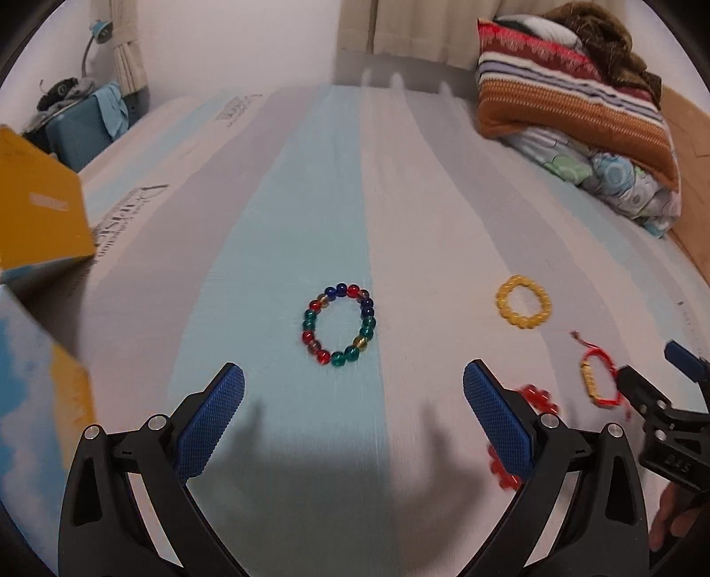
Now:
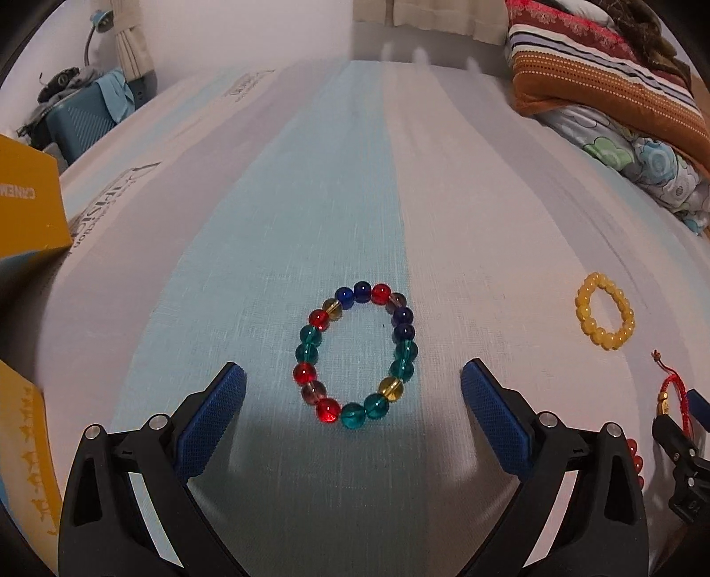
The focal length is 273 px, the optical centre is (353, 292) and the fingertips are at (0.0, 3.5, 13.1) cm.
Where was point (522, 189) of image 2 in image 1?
[467, 213]
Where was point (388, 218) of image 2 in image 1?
[358, 241]
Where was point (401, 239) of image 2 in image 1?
[367, 256]
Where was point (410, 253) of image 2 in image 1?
[373, 265]
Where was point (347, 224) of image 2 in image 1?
[330, 245]
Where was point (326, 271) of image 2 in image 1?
[317, 277]
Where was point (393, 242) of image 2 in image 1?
[362, 258]
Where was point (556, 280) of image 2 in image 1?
[483, 281]
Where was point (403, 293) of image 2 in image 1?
[368, 290]
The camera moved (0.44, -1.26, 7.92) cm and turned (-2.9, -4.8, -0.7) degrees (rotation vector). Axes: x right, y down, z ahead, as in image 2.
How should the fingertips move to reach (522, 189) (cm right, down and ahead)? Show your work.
Same point in image 1: (467, 213)
Lens distortion: too large to triangulate
Depth by eye ≈ 22.6 cm
Right of the camera ≈ 17.4 cm
Down from the camera ≈ -10.5 cm
From the fingertips = (right, down, depth) − fingertips = (17.4, -10.5, 22.6) − (0.0, 3.5, 13.1) = (17.4, -14.0, 9.5) cm
Would closing now pinch that exact spot? no
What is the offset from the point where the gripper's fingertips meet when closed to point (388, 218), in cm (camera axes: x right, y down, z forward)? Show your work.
Same point in image 1: (358, 241)
Lens distortion: small
With the camera's turn undone = (358, 241) rotated by (2.9, 4.8, 0.7) degrees = (382, 226)
Parallax in y = 226 − 218 = 8 px, too small to triangulate
Depth by eye ≈ 18.1 cm
Right of the camera = (x − centre x) × depth ÷ focal length = (388 − 353) × 18.1 ÷ 273 = 2.3 cm
Down from the camera = (y − centre y) × depth ÷ focal length = (218 − 292) × 18.1 ÷ 273 = -4.9 cm
From the fingertips = (right, down, depth) − fingertips = (2.3, -4.9, 18.1) − (0.0, 3.5, 13.1) = (2.3, -8.4, 5.0) cm
Would closing now pinch that exact spot? no
